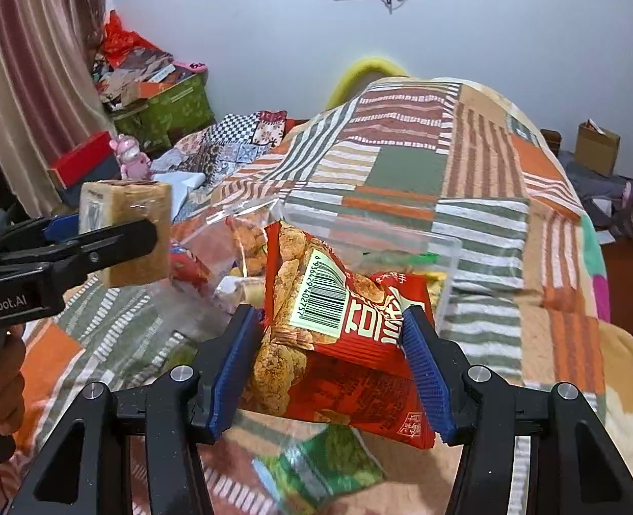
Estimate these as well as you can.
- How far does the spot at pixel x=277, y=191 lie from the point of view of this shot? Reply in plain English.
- The distance from the camera to the spot at pixel x=277, y=191 is 44.3 centimetres.
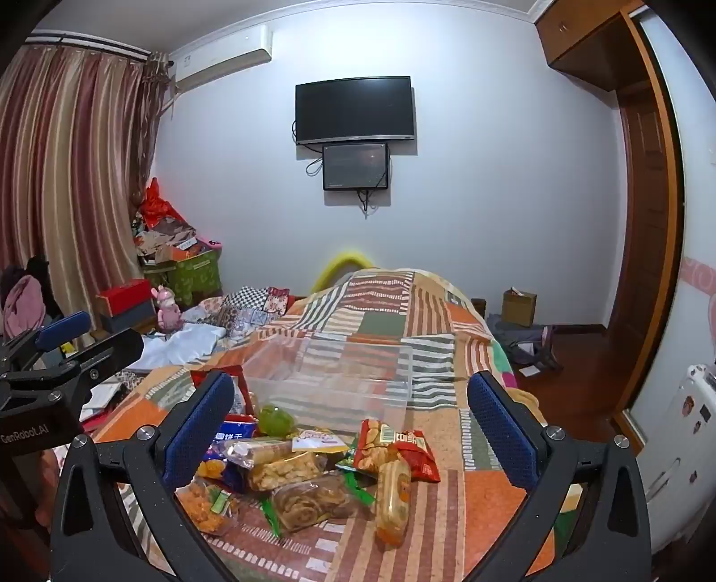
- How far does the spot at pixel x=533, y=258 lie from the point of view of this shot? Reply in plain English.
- The distance from the camera to the spot at pixel x=533, y=258 is 157.1 centimetres.
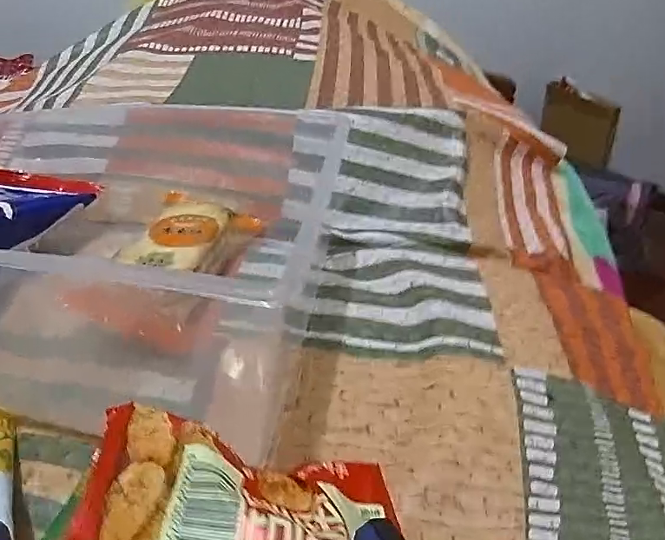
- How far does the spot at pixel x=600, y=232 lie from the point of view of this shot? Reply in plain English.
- The distance from the camera to the spot at pixel x=600, y=232 is 43.5 centimetres.
